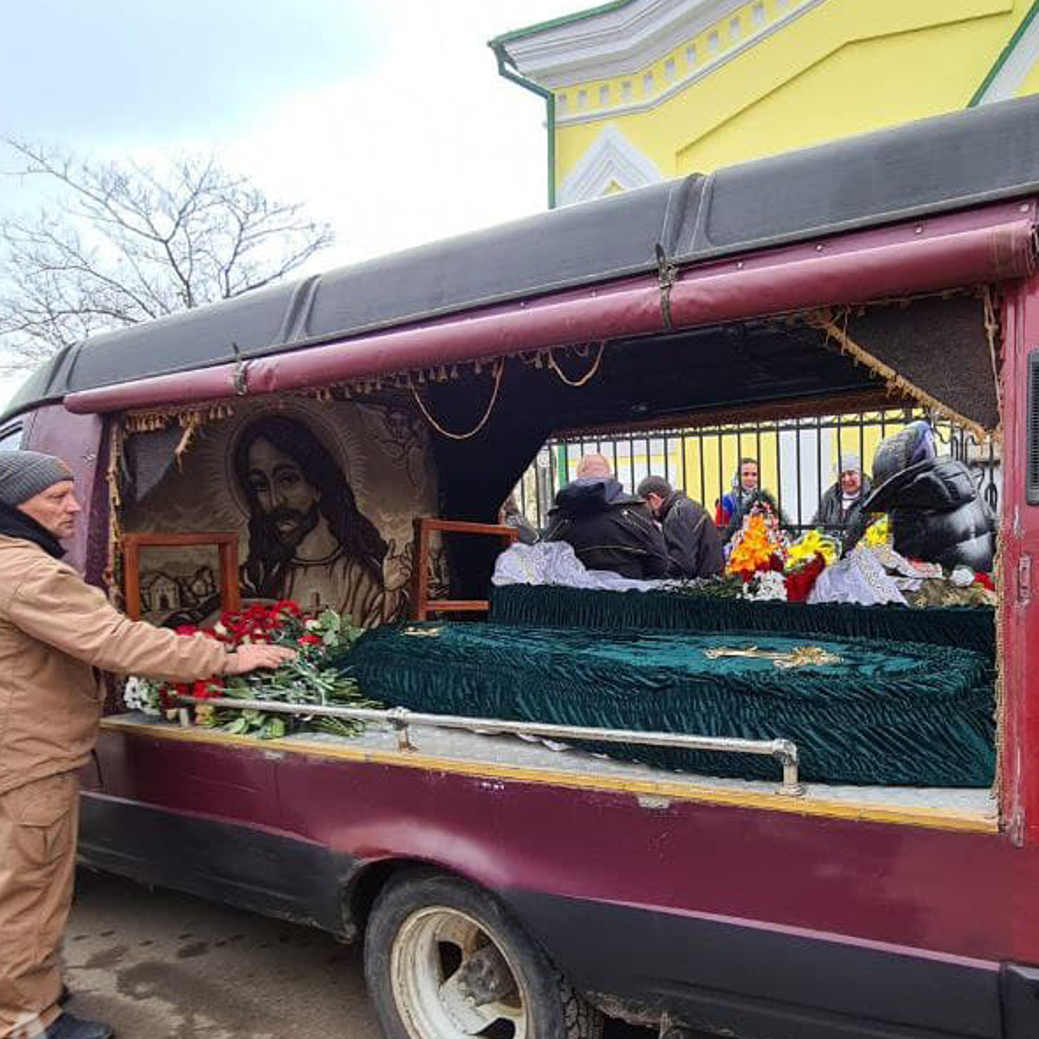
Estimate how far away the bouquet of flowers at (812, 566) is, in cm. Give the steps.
Opposite edges: (829, 534), (786, 599)
Real size ≈ 38.0 cm
Size in the image = √((829 - 786)² + (599 - 534)²) = 78 px
Focal length ≈ 1010 px
Distance = focal length · real size / size in the image = 1010 · 38.0 / 78 = 492.1 cm
